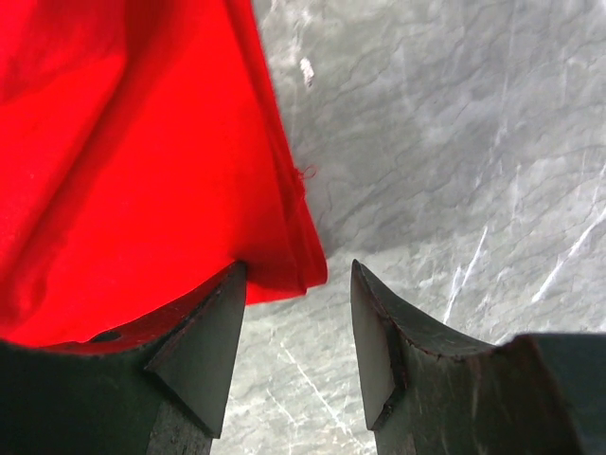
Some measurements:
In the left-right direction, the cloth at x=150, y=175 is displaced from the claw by 5.2 cm left.
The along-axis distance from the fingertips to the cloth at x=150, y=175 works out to 1.7 cm.
